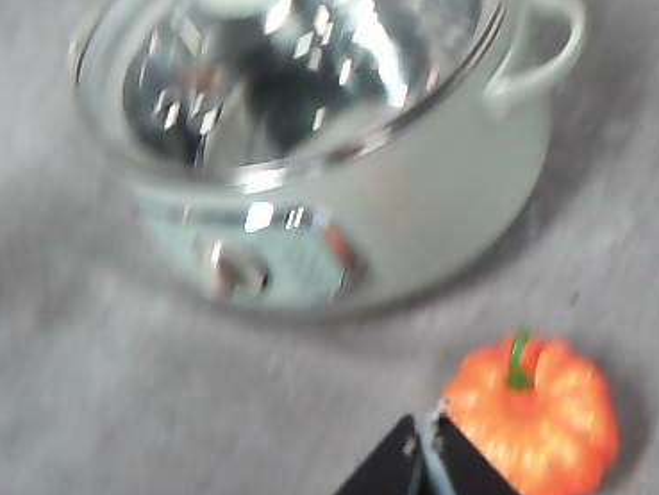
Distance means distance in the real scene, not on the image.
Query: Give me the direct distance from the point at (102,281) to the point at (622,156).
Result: Around 34.9 centimetres.
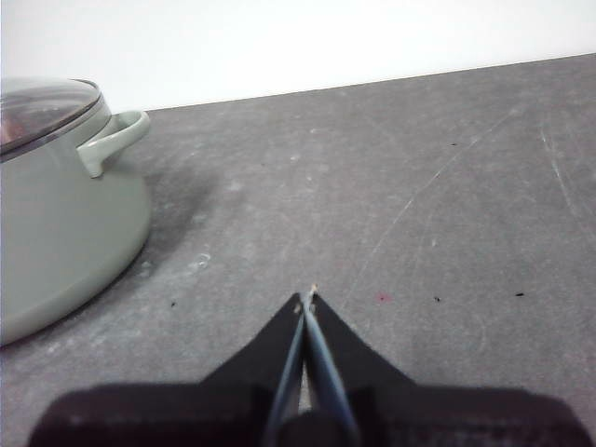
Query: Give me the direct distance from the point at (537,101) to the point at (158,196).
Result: Around 49.2 centimetres.
